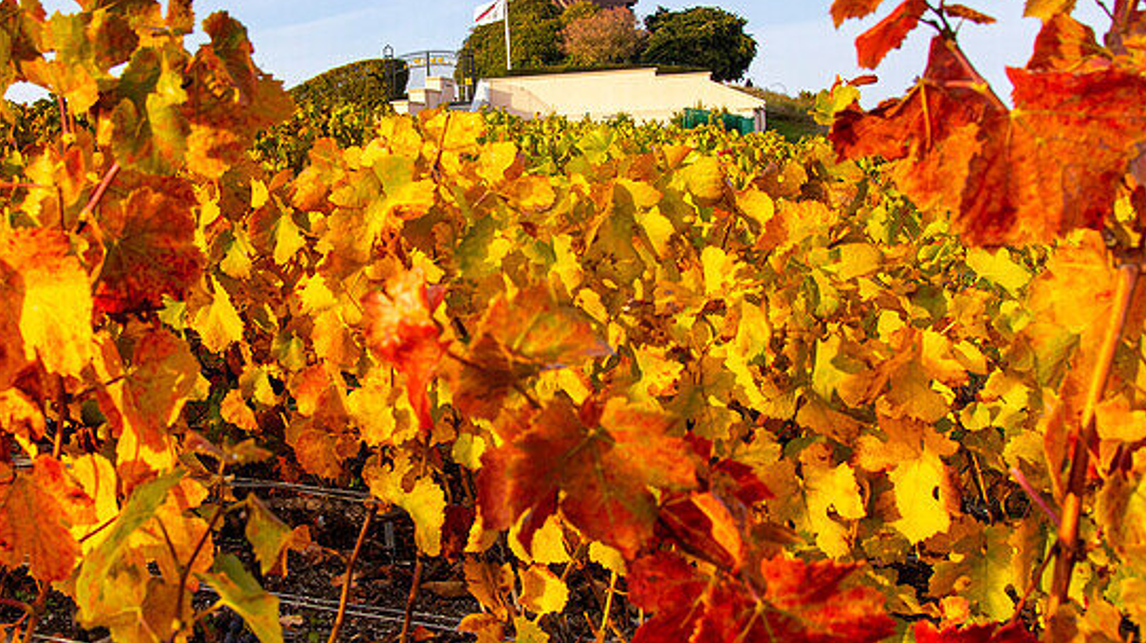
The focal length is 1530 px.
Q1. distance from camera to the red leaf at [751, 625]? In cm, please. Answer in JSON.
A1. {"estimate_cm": 80.2}

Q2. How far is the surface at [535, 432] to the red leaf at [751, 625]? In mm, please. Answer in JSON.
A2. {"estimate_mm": 154}

